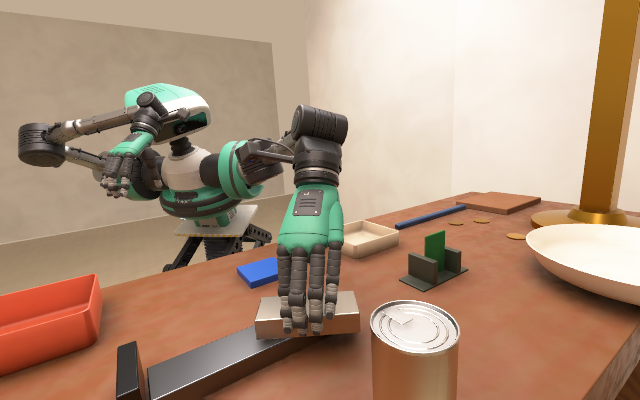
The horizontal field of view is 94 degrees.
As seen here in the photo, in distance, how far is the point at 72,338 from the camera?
43.0cm

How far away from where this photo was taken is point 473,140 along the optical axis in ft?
5.00

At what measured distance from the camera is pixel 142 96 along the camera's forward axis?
75.9 cm

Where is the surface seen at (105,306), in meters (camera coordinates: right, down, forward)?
(-0.402, 0.199, 0.560)

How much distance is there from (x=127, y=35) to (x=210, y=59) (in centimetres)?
110.6

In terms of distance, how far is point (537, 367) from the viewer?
1.176 feet

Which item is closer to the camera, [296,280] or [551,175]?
[296,280]

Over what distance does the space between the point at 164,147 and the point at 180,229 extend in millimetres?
3963

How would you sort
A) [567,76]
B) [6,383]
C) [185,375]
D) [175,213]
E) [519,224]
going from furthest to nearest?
1. [567,76]
2. [175,213]
3. [519,224]
4. [6,383]
5. [185,375]

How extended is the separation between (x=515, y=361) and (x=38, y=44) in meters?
5.38

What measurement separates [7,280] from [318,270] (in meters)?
3.62

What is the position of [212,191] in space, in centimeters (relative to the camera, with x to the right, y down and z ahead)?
(-36.9, -2.9, 102.6)

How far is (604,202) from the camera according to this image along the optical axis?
2.439ft

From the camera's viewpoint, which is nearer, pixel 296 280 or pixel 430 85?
pixel 296 280

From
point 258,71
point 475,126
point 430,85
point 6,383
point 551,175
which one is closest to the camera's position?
point 6,383

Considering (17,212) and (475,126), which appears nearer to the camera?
(475,126)

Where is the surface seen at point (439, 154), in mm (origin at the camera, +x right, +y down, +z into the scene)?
(708, -269, 1771)

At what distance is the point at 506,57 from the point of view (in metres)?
1.34

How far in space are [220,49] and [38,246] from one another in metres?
3.65

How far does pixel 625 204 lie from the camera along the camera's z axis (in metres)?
1.09

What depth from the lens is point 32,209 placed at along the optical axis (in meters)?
3.85

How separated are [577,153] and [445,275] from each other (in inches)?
40.53

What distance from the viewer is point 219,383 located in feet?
1.16
